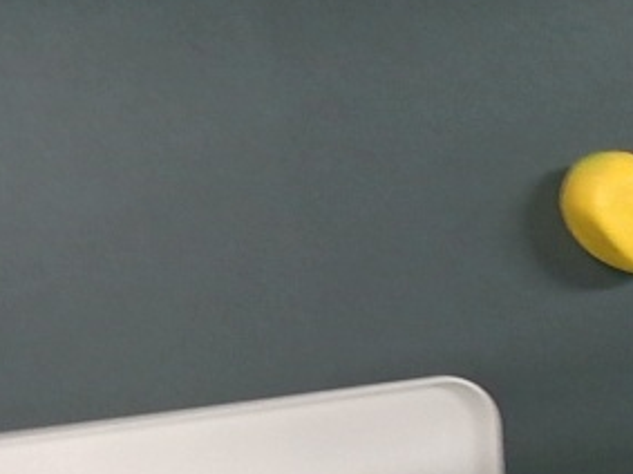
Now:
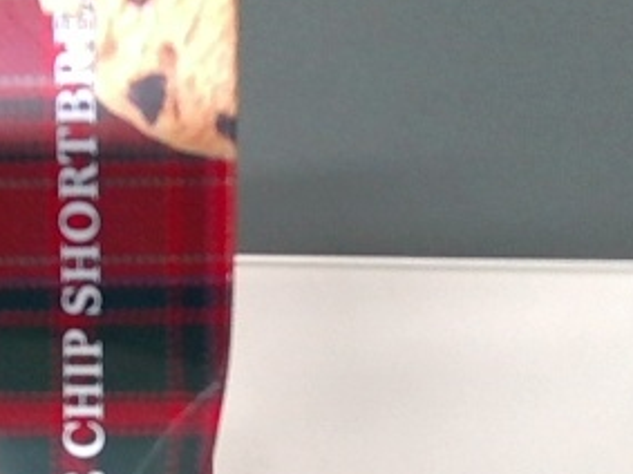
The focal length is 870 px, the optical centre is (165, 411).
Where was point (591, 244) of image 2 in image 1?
[271, 385]
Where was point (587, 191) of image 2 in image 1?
[253, 344]
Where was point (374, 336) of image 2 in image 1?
out of view
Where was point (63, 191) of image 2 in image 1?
out of view
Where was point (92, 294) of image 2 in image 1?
out of view
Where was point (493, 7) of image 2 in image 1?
[139, 225]
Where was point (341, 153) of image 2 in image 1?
[52, 347]
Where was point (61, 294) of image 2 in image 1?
out of view
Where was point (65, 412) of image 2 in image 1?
out of view
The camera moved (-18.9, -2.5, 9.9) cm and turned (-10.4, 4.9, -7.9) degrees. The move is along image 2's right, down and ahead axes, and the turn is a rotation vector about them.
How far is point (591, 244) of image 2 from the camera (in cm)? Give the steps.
Match in image 1: (271, 385)
Lens distortion: small
With the camera's turn undone = (271, 385) rotated by (10.4, -4.9, 7.9) degrees = (211, 236)
Parallax in x = 211 - 591 = -380 px
Pixels from centre = 211 - 165 = 46 px
Depth = (focal length * move right - pixels from centre * move ahead) / parallax = (870 * (-18.9) - 46 * 9.9) / (-380) = (-16443 - 455.4) / (-380) = -16898.4 / (-380) = 44.5 cm
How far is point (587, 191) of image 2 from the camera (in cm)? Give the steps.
Match in image 1: (253, 344)
Lens distortion: small
With the camera's turn undone = (253, 344) rotated by (10.4, -4.9, 7.9) degrees = (199, 190)
Parallax in x = 199 - 587 = -388 px
Pixels from centre = 199 - 165 = 34 px
Depth = (focal length * move right - pixels from centre * move ahead) / parallax = (870 * (-18.9) - 34 * 9.9) / (-388) = (-16443 - 336.6) / (-388) = -16779.6 / (-388) = 43.2 cm
